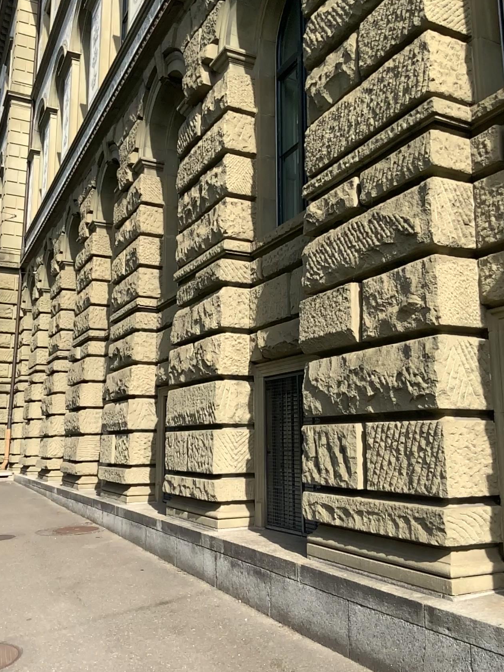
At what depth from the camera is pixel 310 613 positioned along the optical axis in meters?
4.47

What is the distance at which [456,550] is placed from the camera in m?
3.64

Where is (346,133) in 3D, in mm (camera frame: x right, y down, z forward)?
(727, -1565, 4865)

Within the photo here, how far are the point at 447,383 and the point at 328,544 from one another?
5.32 ft

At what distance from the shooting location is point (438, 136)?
4.14 meters

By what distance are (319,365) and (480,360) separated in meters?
1.29

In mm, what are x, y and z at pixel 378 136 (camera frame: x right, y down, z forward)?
(916, -1441, 4544)

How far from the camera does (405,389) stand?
3.99 meters

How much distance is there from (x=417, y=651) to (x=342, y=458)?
1.36 m

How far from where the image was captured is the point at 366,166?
182 inches

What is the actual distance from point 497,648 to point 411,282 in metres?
2.12

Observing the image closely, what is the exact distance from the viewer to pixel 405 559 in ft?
12.8

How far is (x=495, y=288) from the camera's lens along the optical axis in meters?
3.92

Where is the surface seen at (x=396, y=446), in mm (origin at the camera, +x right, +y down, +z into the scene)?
(930, 707, 4074)

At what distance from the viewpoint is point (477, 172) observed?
3951mm

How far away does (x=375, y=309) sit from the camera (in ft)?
14.3

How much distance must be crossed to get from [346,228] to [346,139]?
723 millimetres
